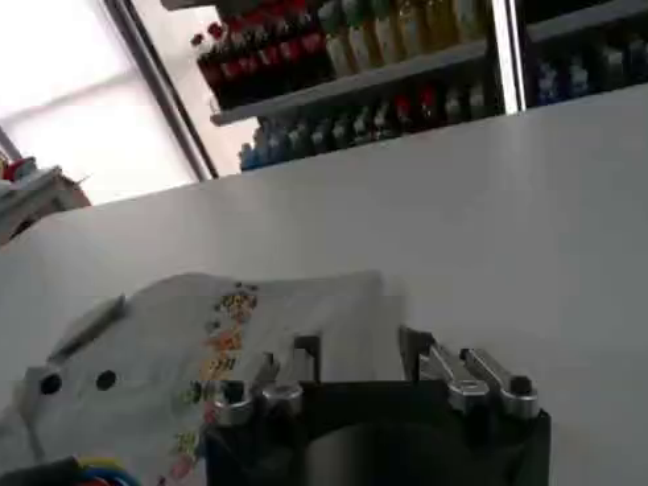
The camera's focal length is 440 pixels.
what is distance of pixel <554, 169> to the camera
37.6 centimeters.

what is distance of pixel <537, 355> to the camera
23.1 centimeters.

what is distance of pixel <358, 337> to the camera
29.3 centimeters.

what is distance of pixel <434, 160> to the camera
47.2 centimeters.

what is distance of pixel <226, 27> to the camera
143.4 centimeters.

what is distance of pixel <345, 223> to the camera
42.6 centimeters.

How far does the camera sit from pixel <356, 64>?
126.7 centimeters.

